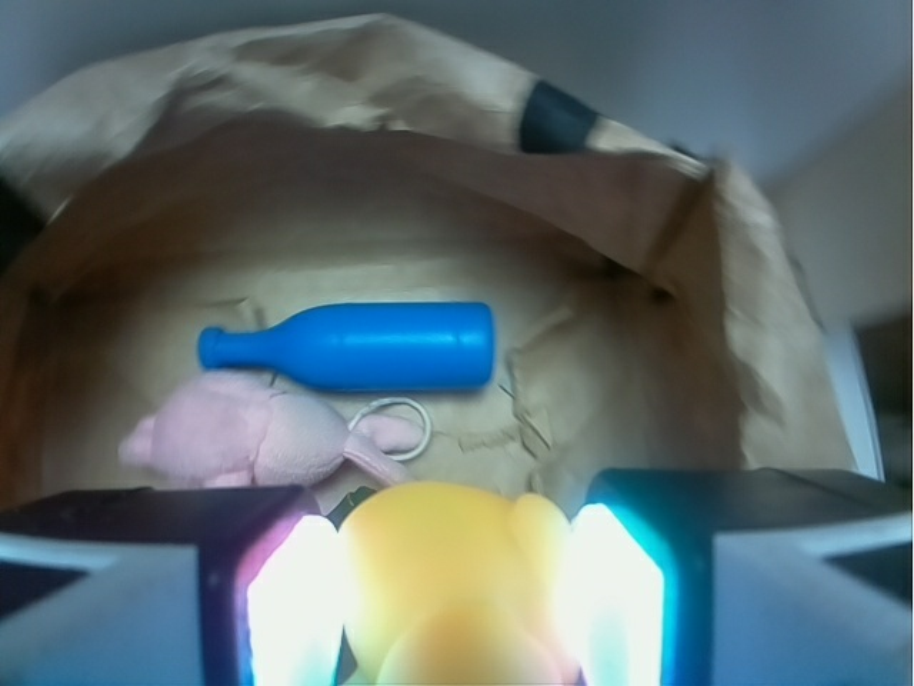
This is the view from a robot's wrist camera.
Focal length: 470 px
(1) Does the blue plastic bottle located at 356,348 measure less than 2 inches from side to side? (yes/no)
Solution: yes
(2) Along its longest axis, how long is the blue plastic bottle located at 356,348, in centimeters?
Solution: 11.2 centimeters
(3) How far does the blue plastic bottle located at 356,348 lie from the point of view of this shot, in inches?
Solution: 6.7 inches
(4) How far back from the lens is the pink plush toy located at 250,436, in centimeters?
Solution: 15.1 centimeters
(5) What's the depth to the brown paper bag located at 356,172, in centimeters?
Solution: 17.5 centimeters
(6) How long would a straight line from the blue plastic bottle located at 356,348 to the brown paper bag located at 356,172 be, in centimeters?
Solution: 6.6 centimeters
